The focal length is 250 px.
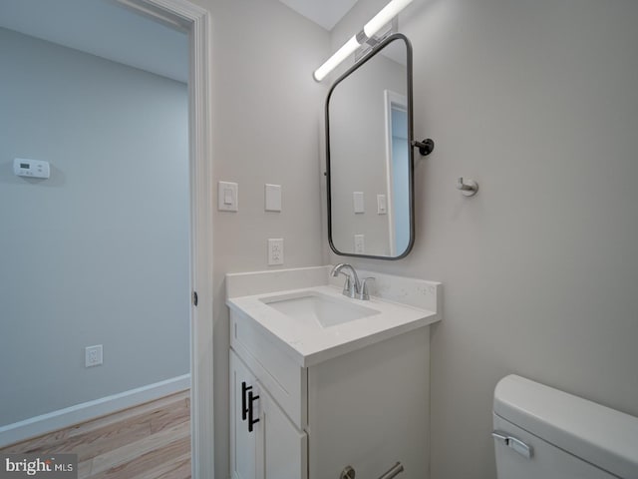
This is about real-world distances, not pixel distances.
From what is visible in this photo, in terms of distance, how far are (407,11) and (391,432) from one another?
57.3 inches

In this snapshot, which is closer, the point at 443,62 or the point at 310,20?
the point at 443,62

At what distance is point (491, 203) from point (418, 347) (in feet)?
1.67

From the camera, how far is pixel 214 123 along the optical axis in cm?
103

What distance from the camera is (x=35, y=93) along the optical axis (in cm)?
142

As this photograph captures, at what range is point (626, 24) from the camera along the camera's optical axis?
20.1 inches

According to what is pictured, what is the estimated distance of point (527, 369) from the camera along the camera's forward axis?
65cm

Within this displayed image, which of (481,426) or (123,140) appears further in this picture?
(123,140)

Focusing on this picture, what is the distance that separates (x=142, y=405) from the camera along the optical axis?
1.70 m

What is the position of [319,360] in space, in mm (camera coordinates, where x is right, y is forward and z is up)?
(1, 562, -273)

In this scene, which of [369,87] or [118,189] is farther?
[118,189]

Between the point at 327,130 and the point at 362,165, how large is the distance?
11.4 inches

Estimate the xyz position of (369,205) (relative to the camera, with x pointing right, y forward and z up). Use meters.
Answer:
(0.22, 1.10, 0.15)

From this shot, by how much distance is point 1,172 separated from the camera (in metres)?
1.34

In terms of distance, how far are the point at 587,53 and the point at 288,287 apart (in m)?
1.17

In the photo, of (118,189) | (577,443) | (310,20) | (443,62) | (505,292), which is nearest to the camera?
(577,443)

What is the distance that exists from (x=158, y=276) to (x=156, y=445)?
1000mm

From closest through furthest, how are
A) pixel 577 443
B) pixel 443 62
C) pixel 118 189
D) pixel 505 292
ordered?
pixel 577 443 < pixel 505 292 < pixel 443 62 < pixel 118 189

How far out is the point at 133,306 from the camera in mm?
1708

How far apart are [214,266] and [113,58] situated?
1.66m

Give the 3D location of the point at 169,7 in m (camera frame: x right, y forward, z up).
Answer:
(-0.56, 0.93, 0.87)

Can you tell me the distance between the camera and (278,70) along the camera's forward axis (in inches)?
46.6

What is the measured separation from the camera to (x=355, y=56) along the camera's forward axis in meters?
1.15
